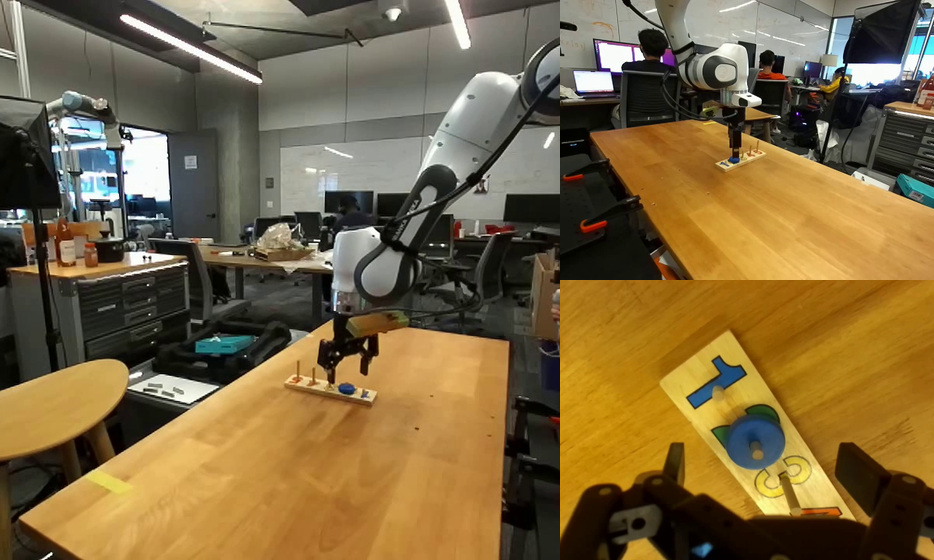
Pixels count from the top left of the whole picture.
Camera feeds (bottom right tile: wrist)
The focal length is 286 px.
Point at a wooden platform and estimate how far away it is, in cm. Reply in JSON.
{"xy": [749, 390], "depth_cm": 17.7}
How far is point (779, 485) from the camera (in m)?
0.203
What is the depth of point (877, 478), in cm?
12.5
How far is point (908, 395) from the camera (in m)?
0.188
